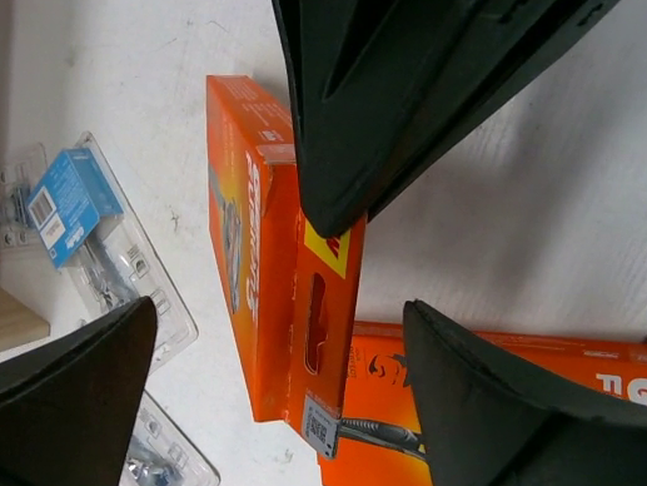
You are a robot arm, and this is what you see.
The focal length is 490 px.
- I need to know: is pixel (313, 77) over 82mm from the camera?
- yes
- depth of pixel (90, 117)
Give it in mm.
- 396mm
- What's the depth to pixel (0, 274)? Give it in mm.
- 508mm
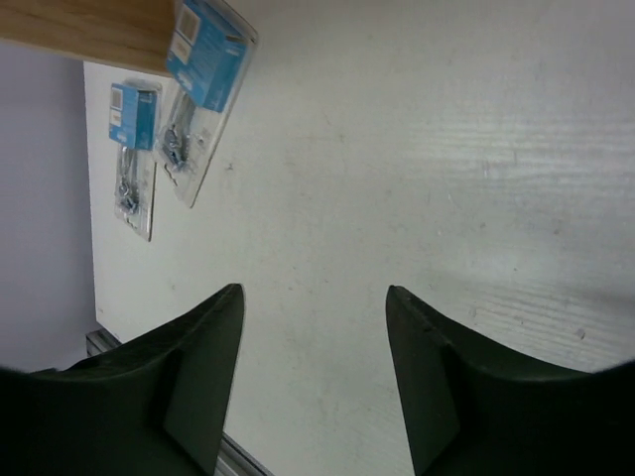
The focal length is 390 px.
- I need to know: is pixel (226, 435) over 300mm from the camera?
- yes
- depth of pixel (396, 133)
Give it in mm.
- 250mm
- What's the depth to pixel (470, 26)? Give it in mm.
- 212mm
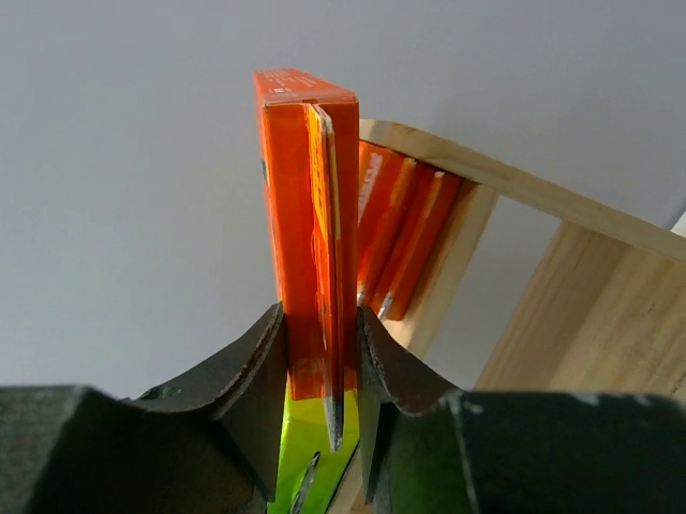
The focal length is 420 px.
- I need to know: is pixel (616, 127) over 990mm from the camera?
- no
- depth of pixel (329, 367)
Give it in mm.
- 130mm
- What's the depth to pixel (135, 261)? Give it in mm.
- 515mm
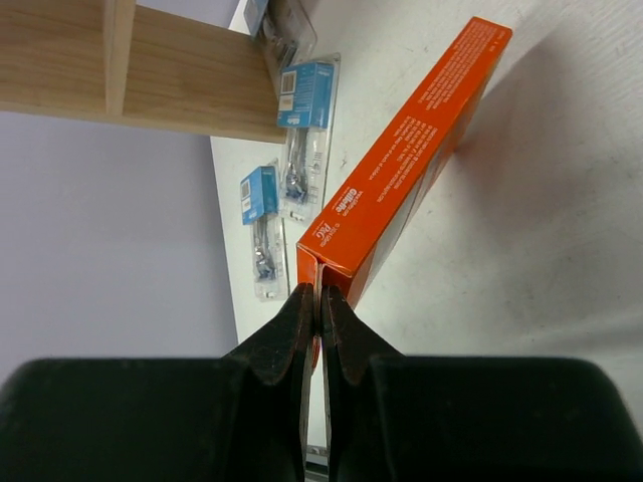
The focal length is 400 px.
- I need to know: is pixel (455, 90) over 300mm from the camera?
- no
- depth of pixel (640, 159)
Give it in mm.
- 197mm
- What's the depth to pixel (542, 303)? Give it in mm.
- 240mm
